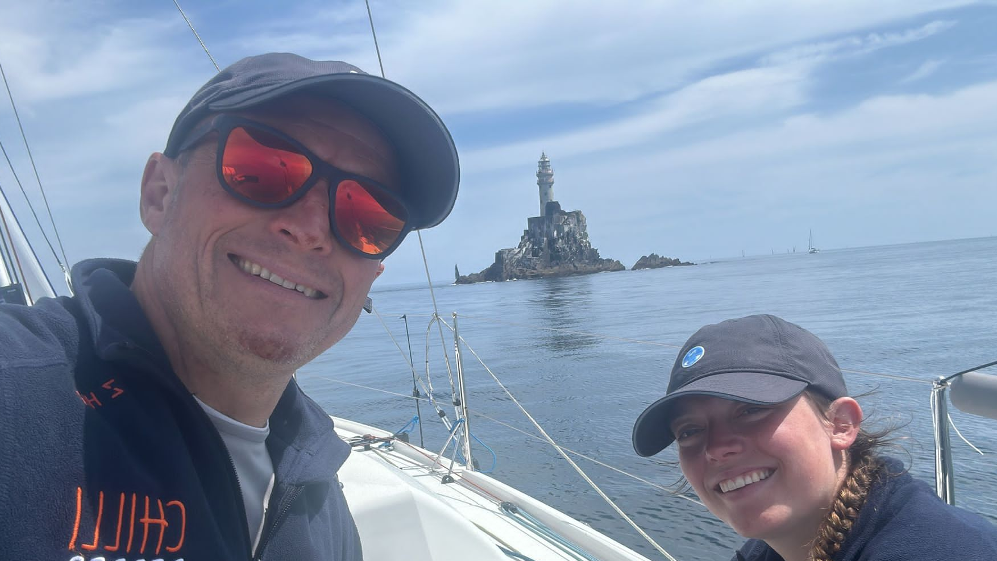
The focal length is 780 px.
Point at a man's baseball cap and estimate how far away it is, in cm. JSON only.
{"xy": [362, 97], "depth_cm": 59.3}
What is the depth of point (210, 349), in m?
0.575
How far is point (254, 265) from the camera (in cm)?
58.2
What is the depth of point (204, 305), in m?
0.570
